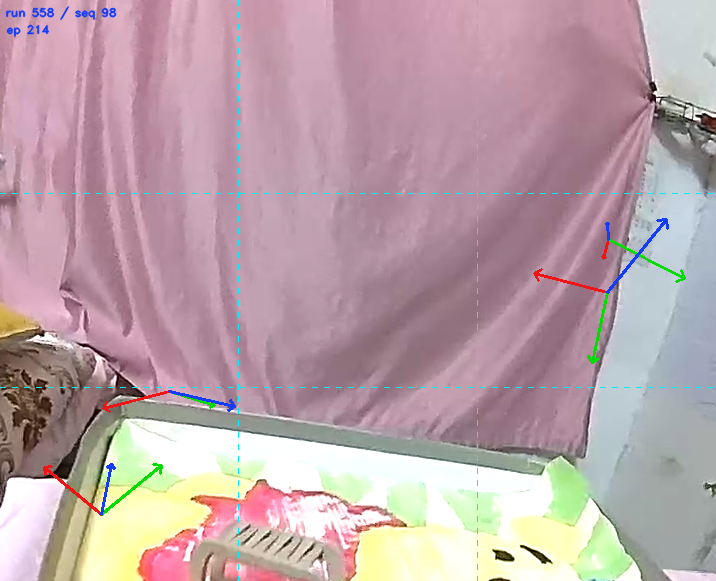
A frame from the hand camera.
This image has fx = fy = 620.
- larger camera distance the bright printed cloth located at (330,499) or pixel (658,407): Pixel (658,407).
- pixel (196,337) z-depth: 1.35 m.
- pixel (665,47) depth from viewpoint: 1.39 m.
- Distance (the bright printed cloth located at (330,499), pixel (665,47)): 1.53 m.
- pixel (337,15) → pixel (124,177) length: 0.58 m.
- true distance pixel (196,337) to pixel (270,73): 0.62 m.
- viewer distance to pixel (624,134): 1.41 m.
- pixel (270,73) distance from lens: 1.26 m.
